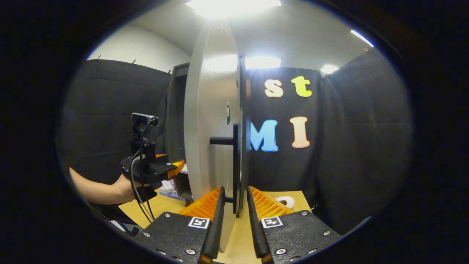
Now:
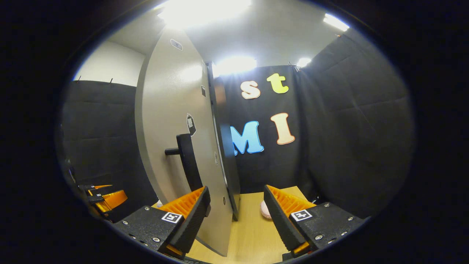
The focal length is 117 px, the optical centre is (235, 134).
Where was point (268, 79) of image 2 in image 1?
[293, 80]
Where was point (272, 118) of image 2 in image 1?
[291, 120]
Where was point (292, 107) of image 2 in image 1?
[312, 112]
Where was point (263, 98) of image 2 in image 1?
[285, 98]
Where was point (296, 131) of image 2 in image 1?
[312, 137]
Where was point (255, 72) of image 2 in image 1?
[280, 72]
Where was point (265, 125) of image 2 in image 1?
[284, 126]
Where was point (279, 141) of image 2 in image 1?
[294, 144]
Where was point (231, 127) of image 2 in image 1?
[251, 123]
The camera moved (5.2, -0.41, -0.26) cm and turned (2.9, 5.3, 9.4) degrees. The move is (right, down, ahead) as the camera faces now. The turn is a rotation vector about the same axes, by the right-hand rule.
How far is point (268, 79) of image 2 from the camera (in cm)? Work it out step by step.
In image 1: (293, 80)
Lens distortion: too large to triangulate
Depth by eye ≈ 107.4 cm
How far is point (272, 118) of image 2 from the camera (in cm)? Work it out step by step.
In image 1: (291, 120)
Lens distortion: too large to triangulate
Depth by eye ≈ 97.6 cm
